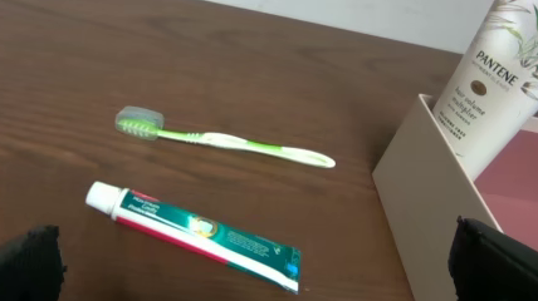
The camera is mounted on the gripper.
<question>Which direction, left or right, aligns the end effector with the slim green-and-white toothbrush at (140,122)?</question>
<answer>left</answer>
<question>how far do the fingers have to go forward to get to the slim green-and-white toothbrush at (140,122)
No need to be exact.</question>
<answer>0.22 metres</answer>
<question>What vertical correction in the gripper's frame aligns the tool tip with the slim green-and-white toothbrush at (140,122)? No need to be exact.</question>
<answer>down 0.09 metres</answer>
